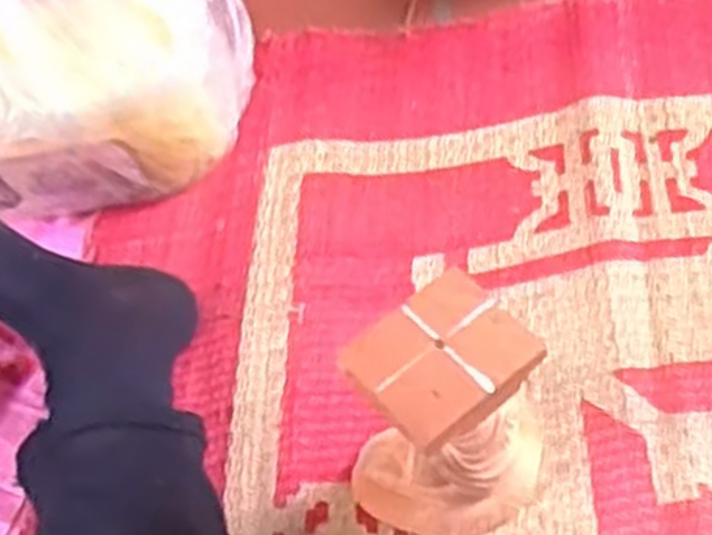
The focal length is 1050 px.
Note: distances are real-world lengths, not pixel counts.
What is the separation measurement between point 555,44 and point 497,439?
406 millimetres

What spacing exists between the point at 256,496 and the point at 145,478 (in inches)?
2.75

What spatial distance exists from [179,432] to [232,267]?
154 millimetres

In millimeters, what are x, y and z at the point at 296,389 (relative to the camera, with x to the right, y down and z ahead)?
(-34, 79, 701)

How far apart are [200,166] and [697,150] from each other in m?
0.371

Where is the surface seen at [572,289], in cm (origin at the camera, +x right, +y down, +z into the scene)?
(14.9, 1.4, 71.5)

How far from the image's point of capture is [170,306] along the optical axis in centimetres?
74.8

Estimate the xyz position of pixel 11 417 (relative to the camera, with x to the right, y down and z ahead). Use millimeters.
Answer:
(-213, 98, 748)

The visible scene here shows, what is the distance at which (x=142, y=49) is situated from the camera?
2.511 ft

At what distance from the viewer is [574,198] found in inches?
29.88

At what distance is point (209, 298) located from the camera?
30.37 inches

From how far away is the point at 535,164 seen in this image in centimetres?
79.1

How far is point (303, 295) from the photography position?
0.752 m

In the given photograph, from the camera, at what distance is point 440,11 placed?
0.913m

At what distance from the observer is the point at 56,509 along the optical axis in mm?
626

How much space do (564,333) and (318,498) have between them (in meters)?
0.191

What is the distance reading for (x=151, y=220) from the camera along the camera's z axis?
0.828m
